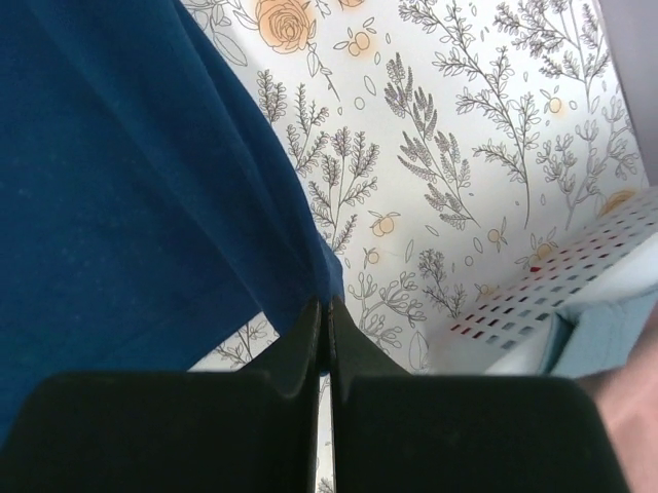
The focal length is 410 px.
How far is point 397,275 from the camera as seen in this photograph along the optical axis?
24.2cm

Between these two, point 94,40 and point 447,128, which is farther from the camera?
point 447,128

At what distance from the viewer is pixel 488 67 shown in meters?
0.23

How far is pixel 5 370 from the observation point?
0.20 metres

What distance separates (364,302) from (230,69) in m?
0.14

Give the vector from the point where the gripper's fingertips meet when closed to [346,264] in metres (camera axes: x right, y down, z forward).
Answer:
(0.012, -0.011, 0.084)

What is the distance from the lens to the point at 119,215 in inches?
7.72

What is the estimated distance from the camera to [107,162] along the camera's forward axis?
191mm

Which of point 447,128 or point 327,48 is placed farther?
point 447,128

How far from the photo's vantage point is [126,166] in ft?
0.63

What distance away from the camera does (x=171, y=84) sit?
17.9 cm

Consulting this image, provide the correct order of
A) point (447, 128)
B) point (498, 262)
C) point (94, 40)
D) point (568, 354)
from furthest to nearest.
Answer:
point (498, 262) → point (447, 128) → point (94, 40) → point (568, 354)

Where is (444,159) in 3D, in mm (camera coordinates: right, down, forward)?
(68, -54, 238)

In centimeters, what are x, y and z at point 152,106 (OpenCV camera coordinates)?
(-8.1, -6.6, 18.3)

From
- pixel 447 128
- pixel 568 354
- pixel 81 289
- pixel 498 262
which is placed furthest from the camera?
pixel 498 262

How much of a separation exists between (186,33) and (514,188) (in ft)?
0.67

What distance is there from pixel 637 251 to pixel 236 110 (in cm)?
17.4

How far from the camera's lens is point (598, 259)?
0.20 m

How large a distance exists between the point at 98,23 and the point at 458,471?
0.706 feet

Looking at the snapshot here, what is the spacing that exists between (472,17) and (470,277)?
0.15m

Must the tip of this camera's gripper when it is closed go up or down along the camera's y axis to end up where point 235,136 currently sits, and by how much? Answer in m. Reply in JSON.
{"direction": "up", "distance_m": 0.070}

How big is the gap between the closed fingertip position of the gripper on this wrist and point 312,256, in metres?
0.02

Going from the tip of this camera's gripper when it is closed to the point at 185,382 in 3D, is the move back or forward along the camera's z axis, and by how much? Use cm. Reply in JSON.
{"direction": "back", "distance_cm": 11.5}

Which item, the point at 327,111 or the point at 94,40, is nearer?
the point at 94,40

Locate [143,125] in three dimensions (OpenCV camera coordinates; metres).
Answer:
(-0.086, -0.058, 0.186)

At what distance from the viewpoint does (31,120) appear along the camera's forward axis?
18.1 cm

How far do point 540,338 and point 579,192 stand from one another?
16.6cm
